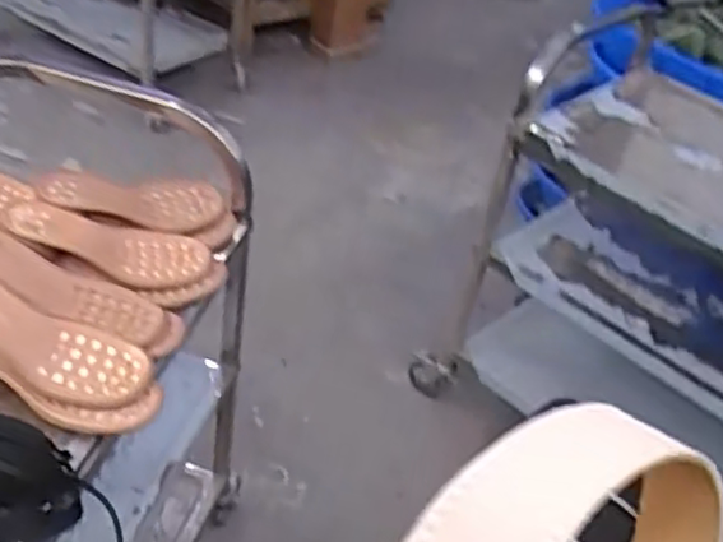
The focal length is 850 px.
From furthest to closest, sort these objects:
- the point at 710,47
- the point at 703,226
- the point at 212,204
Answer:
the point at 710,47 > the point at 703,226 > the point at 212,204

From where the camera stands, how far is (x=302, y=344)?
6.388 feet

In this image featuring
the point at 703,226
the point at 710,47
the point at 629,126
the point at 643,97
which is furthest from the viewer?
the point at 710,47

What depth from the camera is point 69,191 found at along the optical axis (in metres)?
1.007

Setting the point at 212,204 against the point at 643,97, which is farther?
the point at 643,97

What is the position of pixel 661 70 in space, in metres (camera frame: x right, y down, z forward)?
(0.643, -0.430, 1.845)

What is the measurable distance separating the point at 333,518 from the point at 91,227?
3.139 ft

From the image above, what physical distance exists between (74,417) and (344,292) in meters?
1.181

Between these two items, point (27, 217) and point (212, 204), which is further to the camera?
point (212, 204)

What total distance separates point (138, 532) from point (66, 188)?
455 millimetres

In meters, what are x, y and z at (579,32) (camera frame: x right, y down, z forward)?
(0.386, -0.423, 1.518)

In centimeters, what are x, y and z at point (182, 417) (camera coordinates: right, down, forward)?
(-25.5, 20.9, 119.8)

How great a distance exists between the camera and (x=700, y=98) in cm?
179.1

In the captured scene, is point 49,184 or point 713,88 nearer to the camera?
point 49,184

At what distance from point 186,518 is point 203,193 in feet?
1.991

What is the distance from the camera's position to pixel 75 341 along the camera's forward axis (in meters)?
0.881

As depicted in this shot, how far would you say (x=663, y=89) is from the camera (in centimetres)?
180.2

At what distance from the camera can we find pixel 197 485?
1463 mm

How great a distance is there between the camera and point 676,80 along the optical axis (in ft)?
5.932

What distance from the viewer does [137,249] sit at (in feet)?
3.364

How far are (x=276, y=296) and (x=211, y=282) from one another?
96.1 centimetres

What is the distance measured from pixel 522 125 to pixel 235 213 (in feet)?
2.013

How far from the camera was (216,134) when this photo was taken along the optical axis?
1078 millimetres
